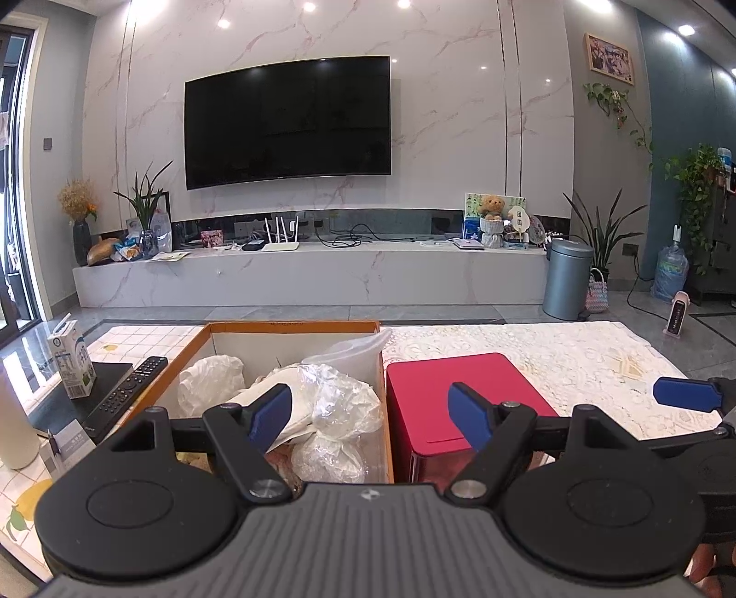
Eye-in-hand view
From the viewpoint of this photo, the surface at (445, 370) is 0.31 m away.
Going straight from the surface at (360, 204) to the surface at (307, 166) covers 0.38 m.
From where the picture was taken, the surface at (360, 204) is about 1.92 m away.
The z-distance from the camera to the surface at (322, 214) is 1.95 m.
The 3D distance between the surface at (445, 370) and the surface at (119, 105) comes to 2.62 m.
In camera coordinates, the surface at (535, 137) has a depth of 1.73 m.
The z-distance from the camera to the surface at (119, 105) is 1.58 m.
